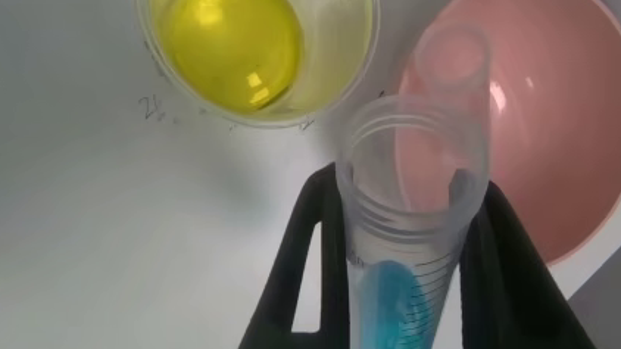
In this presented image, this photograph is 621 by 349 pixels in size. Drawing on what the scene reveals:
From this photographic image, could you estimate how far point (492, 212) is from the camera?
0.335 feet

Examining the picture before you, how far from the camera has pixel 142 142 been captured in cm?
25.6

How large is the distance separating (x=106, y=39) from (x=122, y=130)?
44 mm

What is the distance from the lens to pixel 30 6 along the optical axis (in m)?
0.239

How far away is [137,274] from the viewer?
10.36 inches

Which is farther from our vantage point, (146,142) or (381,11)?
(381,11)

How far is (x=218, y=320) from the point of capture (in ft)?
0.909

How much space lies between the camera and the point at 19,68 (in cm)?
24.0

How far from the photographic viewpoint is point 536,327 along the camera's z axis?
7.6 centimetres

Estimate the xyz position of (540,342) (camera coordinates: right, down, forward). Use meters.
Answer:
(0.038, 0.027, 0.073)

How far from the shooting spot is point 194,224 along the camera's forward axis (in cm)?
26.8

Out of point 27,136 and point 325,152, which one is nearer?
point 27,136

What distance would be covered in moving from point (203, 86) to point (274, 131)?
0.144ft

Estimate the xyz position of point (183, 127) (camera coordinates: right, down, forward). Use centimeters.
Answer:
(-6.6, -2.4, 26.1)

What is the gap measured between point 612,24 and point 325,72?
0.501 ft

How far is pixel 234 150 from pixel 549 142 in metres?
0.190

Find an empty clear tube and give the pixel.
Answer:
(452, 61)
